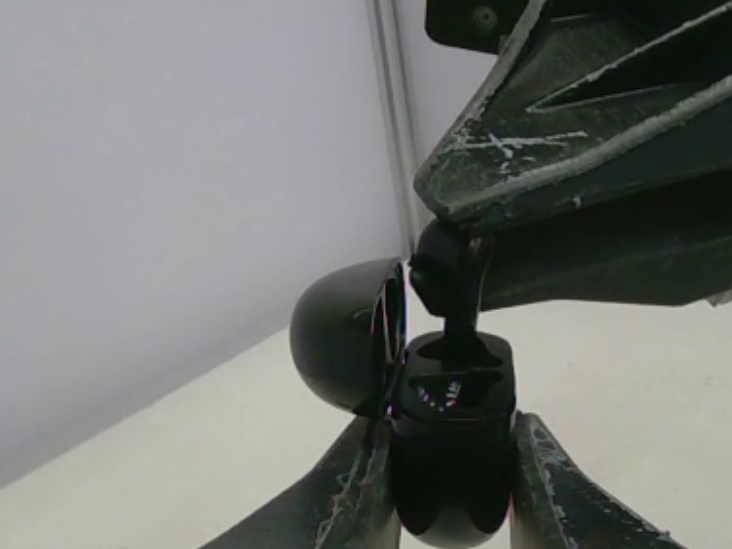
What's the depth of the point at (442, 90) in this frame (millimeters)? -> The point at (442, 90) is at a depth of 927 mm.
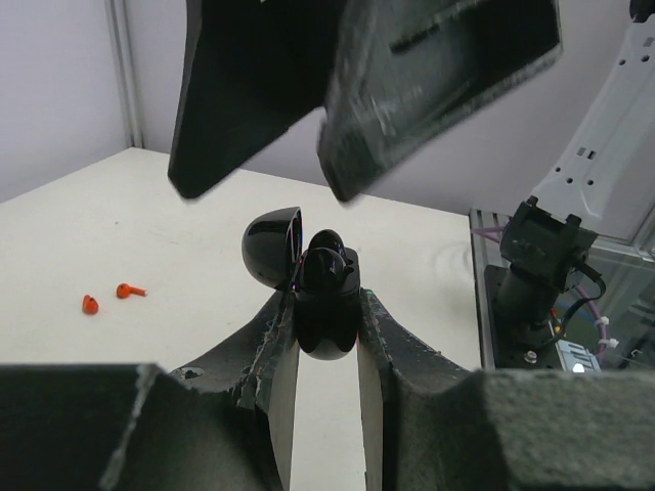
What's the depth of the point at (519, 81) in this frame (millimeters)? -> The point at (519, 81) is at a depth of 105 mm.
